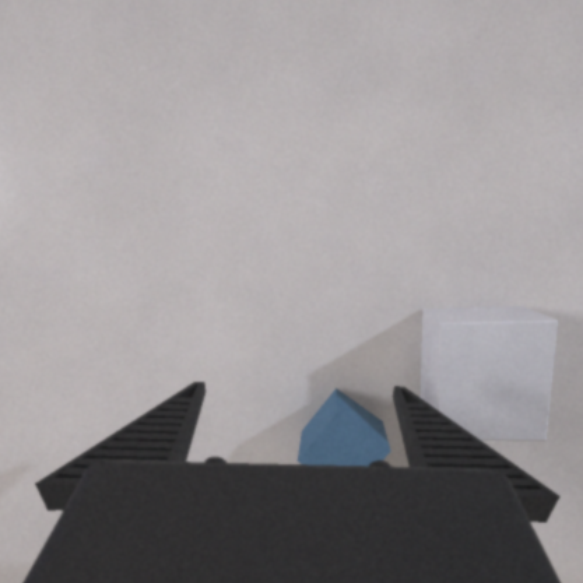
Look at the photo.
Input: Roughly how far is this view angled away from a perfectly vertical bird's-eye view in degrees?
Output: roughly 10 degrees
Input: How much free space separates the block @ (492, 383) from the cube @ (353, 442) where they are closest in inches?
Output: roughly 0.7 inches
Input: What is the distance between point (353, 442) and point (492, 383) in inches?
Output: roughly 2.4 inches
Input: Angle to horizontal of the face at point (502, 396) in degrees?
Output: roughly 0 degrees
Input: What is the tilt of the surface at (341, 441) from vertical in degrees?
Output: roughly 90 degrees
